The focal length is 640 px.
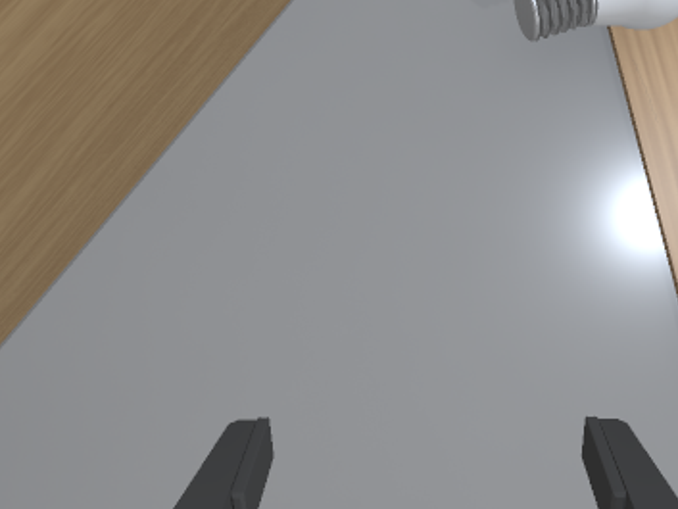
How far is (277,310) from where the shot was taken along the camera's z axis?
17.2cm

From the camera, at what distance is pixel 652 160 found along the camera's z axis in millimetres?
163

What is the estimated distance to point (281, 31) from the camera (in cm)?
18.7

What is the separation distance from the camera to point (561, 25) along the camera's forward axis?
15.9cm

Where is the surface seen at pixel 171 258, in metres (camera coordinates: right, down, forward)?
(-0.044, 0.001, 0.178)

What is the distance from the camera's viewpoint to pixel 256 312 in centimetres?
17.3

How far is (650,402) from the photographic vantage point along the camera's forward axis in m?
0.155

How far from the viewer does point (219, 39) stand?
1.853ft

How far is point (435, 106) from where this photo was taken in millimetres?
177

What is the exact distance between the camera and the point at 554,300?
16.3cm
